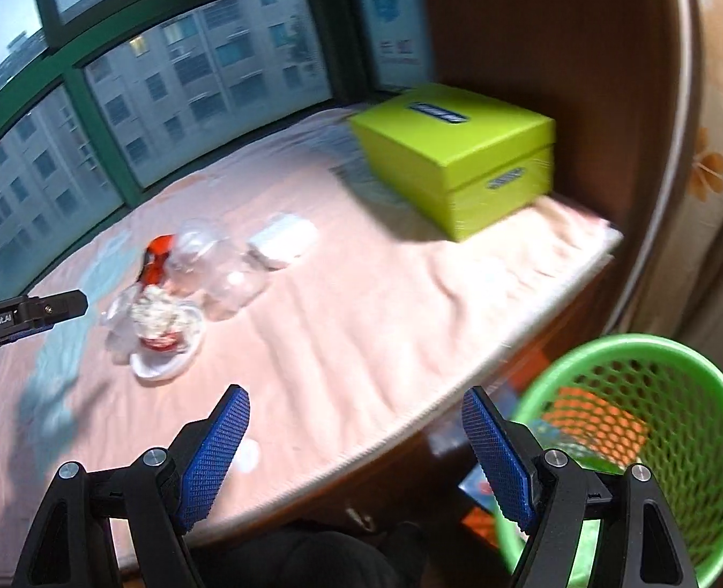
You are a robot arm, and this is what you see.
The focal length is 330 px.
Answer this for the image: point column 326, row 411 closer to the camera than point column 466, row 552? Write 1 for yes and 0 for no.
1
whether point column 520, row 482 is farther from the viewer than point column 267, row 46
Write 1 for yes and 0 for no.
0
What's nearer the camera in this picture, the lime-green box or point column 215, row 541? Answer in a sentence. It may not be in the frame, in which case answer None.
Point column 215, row 541 is the nearer one.
